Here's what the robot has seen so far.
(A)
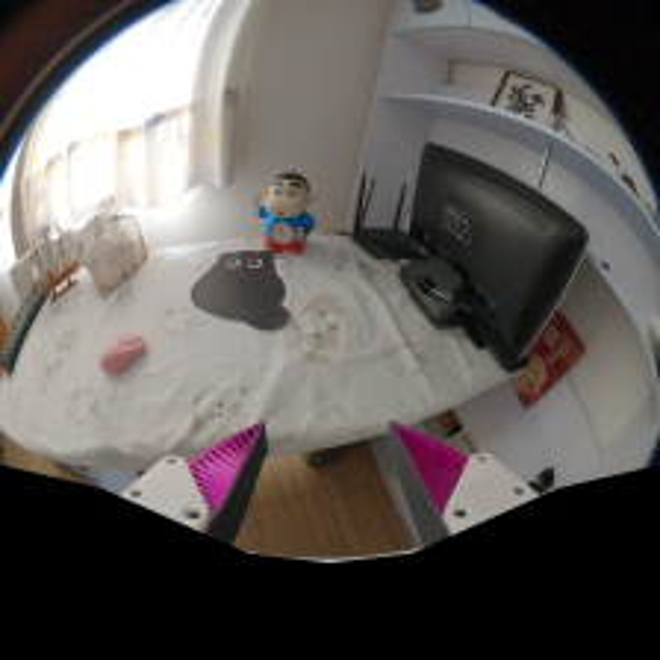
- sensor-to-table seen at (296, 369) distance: 43.6 centimetres
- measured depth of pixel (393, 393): 43.8 centimetres
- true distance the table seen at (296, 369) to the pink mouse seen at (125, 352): 32.3 centimetres
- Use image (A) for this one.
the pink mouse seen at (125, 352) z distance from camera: 35.0 centimetres
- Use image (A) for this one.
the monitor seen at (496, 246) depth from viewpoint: 42.7 centimetres
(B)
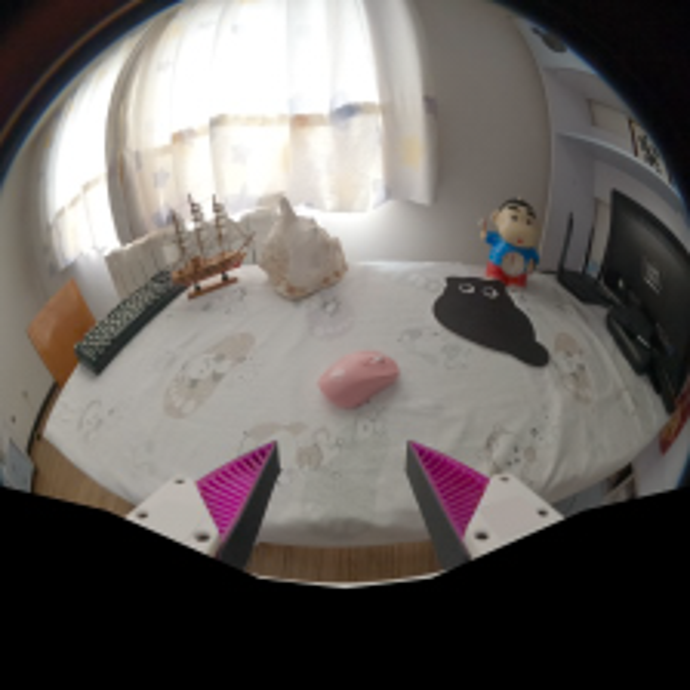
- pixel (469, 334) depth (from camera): 43.9 centimetres
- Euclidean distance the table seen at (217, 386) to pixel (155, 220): 80.3 centimetres
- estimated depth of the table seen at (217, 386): 35.8 centimetres
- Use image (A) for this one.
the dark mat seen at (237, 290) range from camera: 54.8 centimetres
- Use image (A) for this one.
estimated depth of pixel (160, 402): 33.6 centimetres
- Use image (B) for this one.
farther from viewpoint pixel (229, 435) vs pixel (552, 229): pixel (552, 229)
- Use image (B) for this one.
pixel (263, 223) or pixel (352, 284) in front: pixel (352, 284)
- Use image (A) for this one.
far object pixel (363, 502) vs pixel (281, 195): pixel (363, 502)
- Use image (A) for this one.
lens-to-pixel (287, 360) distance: 44.4 centimetres
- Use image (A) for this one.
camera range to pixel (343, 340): 50.2 centimetres
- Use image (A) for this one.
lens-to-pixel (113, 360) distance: 33.2 centimetres
